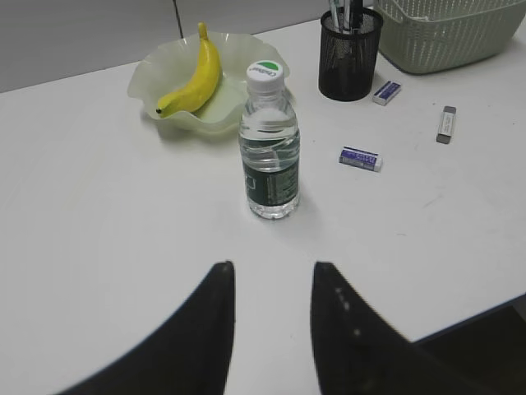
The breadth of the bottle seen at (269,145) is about 2.3 in.
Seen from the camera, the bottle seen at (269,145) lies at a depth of 14.4 in.
